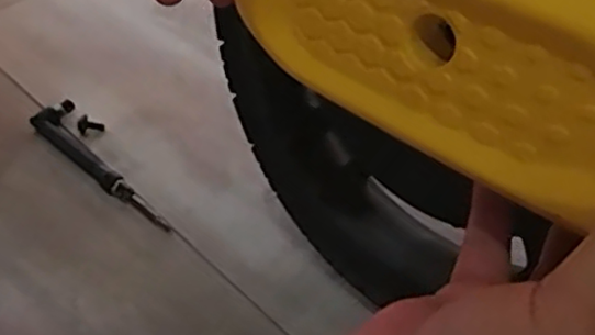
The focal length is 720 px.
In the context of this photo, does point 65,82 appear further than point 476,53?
Yes

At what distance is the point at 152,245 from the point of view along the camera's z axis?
1.540 feet

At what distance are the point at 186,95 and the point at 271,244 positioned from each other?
160mm

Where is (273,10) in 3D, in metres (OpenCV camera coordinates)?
(-0.009, -0.061, 0.276)

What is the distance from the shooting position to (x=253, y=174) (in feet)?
1.696

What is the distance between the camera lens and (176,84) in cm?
58.1

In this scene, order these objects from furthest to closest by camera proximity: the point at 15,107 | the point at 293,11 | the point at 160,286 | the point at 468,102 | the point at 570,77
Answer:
1. the point at 15,107
2. the point at 160,286
3. the point at 293,11
4. the point at 468,102
5. the point at 570,77

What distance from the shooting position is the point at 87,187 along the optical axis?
50.0cm

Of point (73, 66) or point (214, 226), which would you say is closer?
point (214, 226)

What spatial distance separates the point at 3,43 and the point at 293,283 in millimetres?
329

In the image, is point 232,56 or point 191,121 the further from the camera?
point 191,121

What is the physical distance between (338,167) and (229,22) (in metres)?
0.121

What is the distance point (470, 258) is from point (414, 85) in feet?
0.219

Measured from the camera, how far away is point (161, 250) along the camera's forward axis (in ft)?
1.534

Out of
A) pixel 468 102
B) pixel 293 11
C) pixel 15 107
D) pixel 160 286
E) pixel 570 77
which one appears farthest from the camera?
pixel 15 107

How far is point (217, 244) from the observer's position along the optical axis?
475 mm

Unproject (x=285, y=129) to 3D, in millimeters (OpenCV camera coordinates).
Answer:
(-7, -25, 457)

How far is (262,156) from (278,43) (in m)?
0.195

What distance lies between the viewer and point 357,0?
24.9cm

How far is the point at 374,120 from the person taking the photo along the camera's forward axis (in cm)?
26.3

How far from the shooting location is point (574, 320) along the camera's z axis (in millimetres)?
182

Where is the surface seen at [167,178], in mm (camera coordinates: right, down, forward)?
(-93, 8, 510)

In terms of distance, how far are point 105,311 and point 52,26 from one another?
290 millimetres
